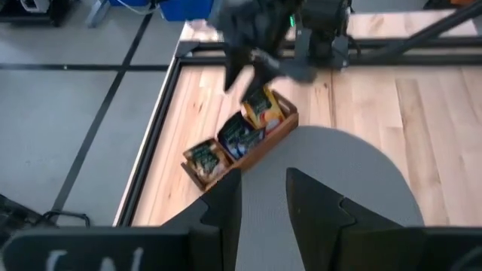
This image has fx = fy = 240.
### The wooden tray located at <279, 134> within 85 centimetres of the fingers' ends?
yes

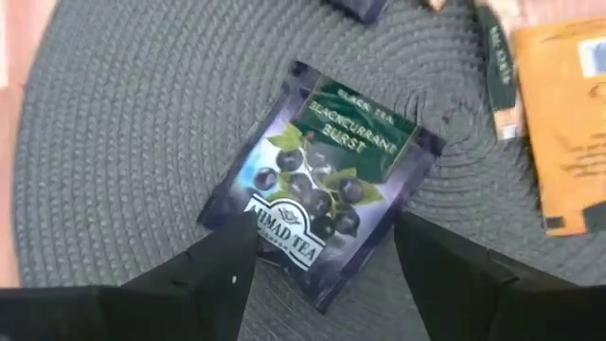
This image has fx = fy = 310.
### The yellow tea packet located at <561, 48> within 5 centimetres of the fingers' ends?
no

